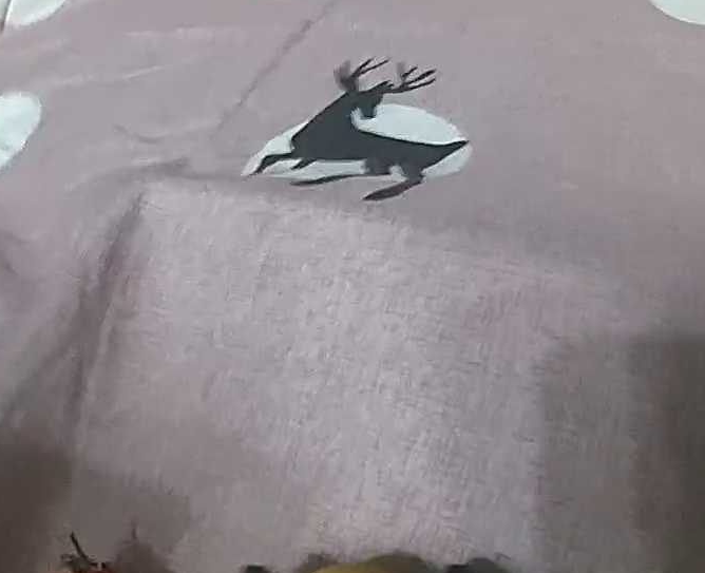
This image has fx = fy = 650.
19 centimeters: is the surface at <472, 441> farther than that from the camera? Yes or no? No.
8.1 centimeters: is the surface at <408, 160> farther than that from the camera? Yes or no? Yes.
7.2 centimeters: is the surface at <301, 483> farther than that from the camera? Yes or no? Yes.
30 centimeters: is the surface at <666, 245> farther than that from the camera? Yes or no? No.
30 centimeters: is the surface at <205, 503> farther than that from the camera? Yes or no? No.
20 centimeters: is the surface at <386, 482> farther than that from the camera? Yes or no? No.
